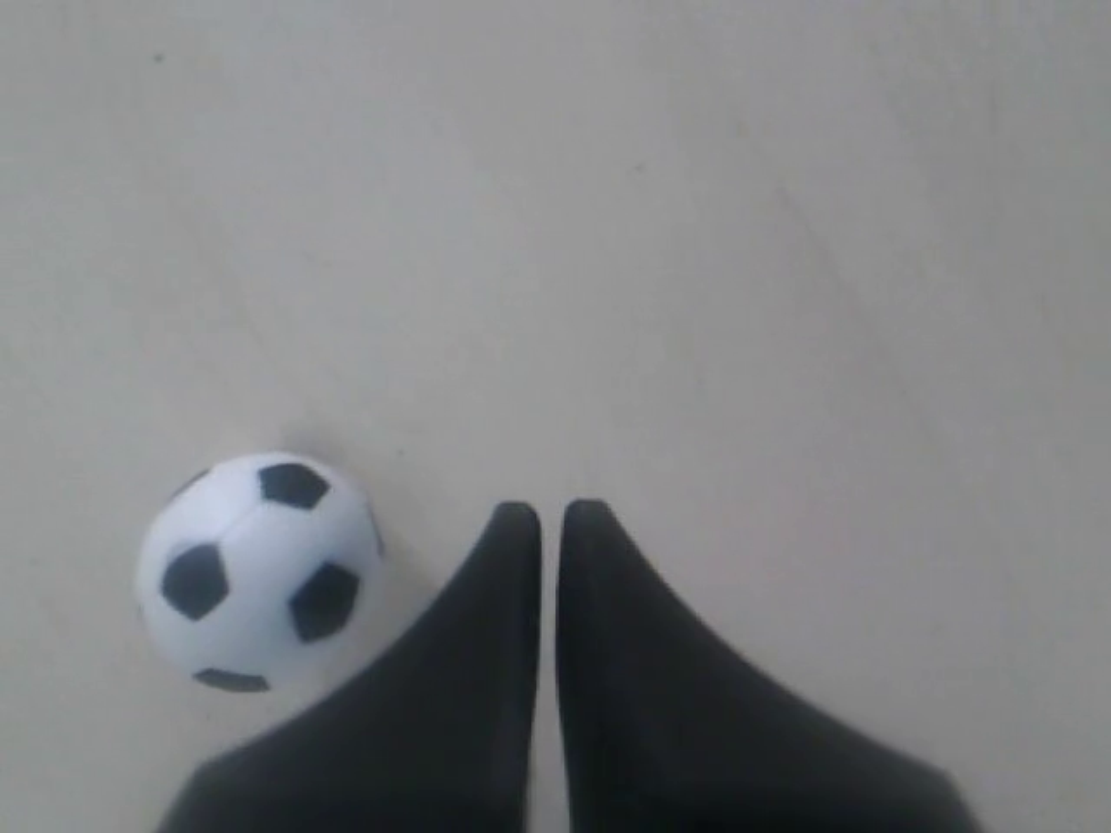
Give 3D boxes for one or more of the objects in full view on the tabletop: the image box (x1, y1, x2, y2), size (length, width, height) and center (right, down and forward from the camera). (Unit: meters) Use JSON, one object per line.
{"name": "black and white soccer ball", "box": [135, 453, 382, 691], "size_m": [0.029, 0.027, 0.035], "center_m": [-0.042, 0.018, 0.131]}

